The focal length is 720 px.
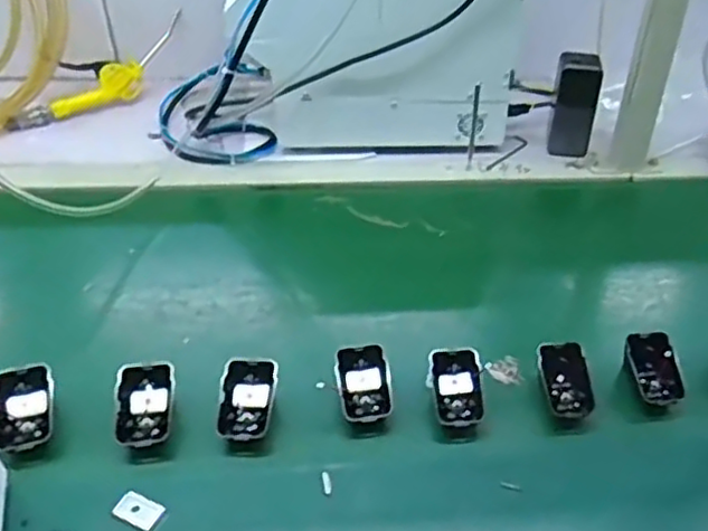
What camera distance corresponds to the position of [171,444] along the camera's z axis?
65.1 centimetres

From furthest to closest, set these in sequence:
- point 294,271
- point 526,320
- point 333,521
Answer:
point 294,271 → point 526,320 → point 333,521

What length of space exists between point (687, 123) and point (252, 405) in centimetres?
74.2

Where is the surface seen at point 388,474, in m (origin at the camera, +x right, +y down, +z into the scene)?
(0.029, 0.171, 0.597)

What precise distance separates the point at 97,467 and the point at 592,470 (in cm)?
41.0

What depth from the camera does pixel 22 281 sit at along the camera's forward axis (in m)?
0.888

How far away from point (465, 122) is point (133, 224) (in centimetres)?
42.6

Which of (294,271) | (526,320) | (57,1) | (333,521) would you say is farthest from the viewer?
(57,1)

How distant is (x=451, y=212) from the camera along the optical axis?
86.1 cm

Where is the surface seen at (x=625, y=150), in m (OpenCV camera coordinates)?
(0.374, -0.159, 0.960)

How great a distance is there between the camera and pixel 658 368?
2.125ft

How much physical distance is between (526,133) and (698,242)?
0.897 ft

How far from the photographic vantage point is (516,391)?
0.664 meters

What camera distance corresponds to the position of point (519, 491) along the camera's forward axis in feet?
1.926

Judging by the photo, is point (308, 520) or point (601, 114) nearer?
point (308, 520)

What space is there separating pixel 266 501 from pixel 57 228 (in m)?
0.457

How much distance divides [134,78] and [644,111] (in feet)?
2.278

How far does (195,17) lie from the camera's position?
105.0 centimetres

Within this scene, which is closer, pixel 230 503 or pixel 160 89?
pixel 230 503

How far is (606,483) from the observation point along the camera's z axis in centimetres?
59.5

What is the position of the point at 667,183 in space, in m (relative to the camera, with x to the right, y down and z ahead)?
(0.411, -0.107, 0.909)

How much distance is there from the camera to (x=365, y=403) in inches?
25.33

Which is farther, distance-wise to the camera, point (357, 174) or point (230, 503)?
point (357, 174)
